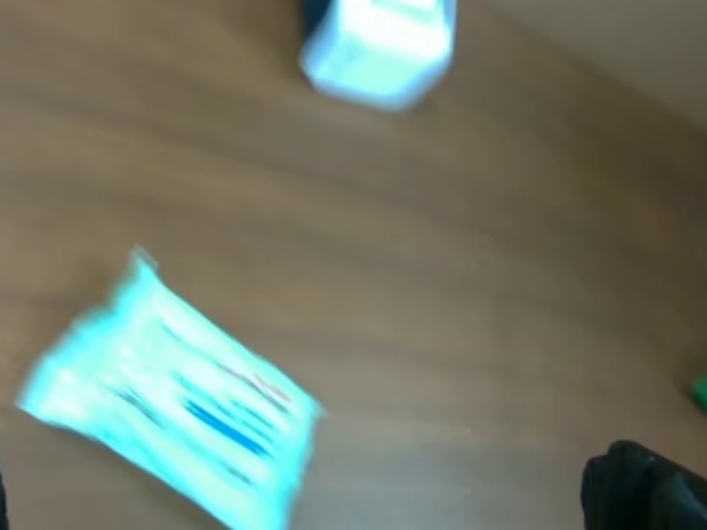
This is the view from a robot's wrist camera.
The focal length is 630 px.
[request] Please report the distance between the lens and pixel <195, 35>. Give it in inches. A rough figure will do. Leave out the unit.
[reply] 14
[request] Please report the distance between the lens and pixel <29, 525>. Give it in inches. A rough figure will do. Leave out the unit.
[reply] 10
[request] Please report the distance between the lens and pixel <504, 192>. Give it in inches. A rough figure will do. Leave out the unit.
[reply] 20
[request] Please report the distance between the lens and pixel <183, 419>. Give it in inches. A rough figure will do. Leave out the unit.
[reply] 10
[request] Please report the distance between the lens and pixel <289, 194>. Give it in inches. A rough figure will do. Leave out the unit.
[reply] 15
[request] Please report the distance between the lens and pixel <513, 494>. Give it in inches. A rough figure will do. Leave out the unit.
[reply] 16
